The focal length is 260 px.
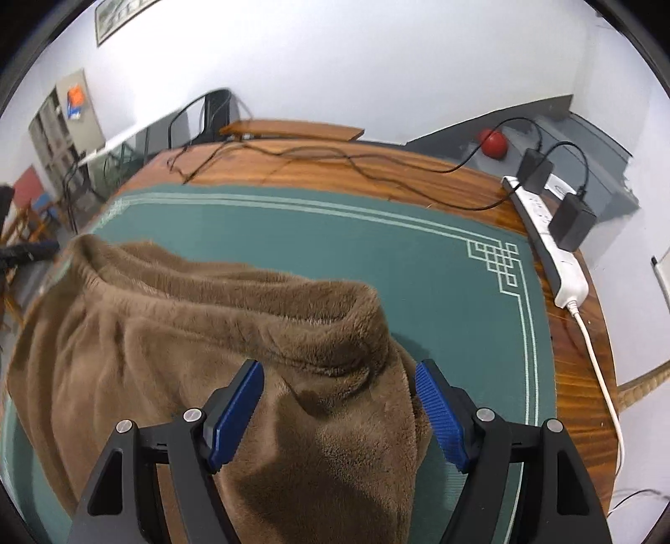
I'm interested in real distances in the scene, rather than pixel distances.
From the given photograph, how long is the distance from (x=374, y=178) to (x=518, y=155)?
4.432 feet

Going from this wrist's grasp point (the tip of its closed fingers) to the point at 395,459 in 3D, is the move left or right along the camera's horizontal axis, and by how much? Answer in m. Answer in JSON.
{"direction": "right", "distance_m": 0.031}

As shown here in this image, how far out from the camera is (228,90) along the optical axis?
1.267 m

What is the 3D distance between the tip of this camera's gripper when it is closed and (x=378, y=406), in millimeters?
41

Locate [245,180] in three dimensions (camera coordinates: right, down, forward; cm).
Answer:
(-14.6, -17.9, 35.9)

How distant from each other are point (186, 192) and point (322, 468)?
42.4 cm

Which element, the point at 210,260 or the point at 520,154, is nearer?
the point at 210,260

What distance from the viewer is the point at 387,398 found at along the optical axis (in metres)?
0.145

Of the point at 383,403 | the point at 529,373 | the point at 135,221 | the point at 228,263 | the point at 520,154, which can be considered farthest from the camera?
the point at 520,154

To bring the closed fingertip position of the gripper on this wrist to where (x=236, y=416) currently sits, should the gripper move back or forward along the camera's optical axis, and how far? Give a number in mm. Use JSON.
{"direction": "back", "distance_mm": 51}

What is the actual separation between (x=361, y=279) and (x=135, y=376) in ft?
0.706

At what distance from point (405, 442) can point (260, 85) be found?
6.462ft

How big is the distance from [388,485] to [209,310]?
6.57 inches

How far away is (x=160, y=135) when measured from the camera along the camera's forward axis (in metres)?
1.433

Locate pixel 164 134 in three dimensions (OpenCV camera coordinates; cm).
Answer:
(-141.5, -130.5, 144.2)

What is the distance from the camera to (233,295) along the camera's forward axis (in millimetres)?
185

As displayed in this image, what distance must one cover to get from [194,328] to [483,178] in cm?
47.8

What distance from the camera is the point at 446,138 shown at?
1.382 metres

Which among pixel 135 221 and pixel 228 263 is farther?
pixel 135 221

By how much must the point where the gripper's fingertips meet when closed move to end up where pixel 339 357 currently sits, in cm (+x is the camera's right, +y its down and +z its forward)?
(0.0, 0.2, 2.6)

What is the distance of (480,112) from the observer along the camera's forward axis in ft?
3.794

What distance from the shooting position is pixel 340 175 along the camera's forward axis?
0.355 metres

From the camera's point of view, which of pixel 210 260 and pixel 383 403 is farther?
pixel 210 260

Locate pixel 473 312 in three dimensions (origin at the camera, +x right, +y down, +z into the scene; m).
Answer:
(0.127, 0.017, 0.218)

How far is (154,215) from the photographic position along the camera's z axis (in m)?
0.320

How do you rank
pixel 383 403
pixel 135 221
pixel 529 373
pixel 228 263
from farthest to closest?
pixel 135 221, pixel 228 263, pixel 529 373, pixel 383 403

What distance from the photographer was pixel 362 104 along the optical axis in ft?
4.323
